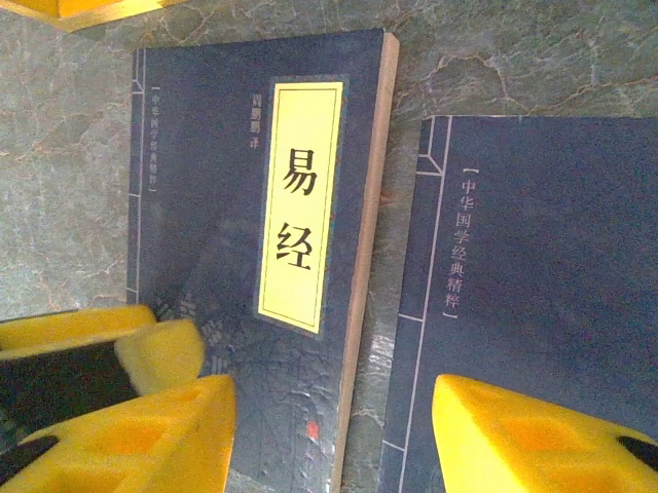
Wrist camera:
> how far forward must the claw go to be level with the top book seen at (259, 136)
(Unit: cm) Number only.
9.5
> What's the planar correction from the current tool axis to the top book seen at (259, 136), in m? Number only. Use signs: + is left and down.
0.030, -0.041
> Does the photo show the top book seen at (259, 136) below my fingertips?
no
